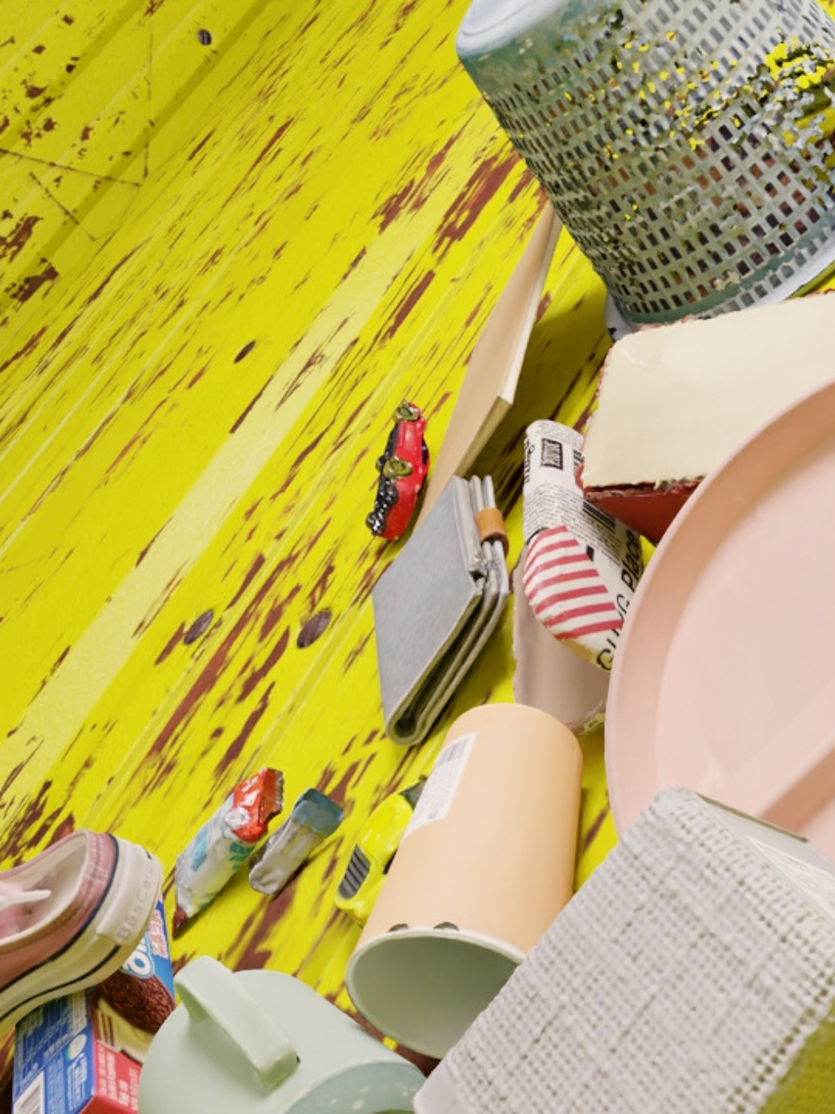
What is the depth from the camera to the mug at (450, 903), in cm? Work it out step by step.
Edges: (548, 713), (405, 1048)
Real size across the view ≈ 14.0 cm
Apparent size = √((548 - 405)² + (1048 - 713)²) = 364 px
Focal length ≈ 1420 px
Distance = focal length · real size / apparent size = 1420 · 14.0 / 364 = 54.6 cm
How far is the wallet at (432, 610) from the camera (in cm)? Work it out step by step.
Edges: (484, 477), (398, 744)
Real size across the view ≈ 14.6 cm
Apparent size = √((484 - 398)² + (744 - 477)²) = 281 px
Distance = focal length · real size / apparent size = 1420 · 14.6 / 281 = 73.8 cm
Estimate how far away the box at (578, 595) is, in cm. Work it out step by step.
Edges: (584, 436), (560, 721)
Real size across the view ≈ 12.9 cm
Apparent size = √((584 - 560)² + (721 - 436)²) = 286 px
Distance = focal length · real size / apparent size = 1420 · 12.9 / 286 = 64.0 cm
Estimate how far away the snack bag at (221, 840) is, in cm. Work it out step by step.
Edges: (282, 774), (175, 902)
Real size across the view ≈ 8.6 cm
Apparent size = √((282 - 175)² + (902 - 774)²) = 167 px
Distance = focal length · real size / apparent size = 1420 · 8.6 / 167 = 73.1 cm
